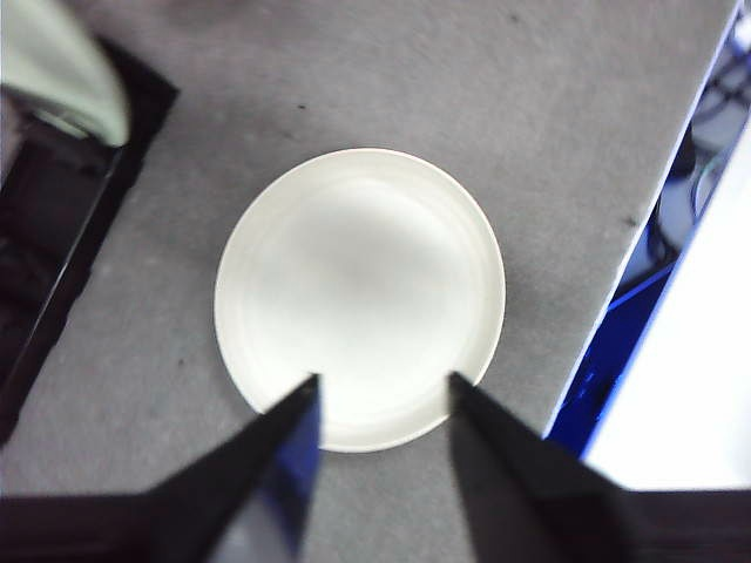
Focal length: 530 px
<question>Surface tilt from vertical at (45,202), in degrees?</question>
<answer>88</answer>
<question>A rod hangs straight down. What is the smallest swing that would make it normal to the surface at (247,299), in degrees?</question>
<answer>21</answer>
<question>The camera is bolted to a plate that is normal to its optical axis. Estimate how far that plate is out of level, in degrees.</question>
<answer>19</answer>
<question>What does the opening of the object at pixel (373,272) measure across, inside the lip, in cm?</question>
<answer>18.4</answer>
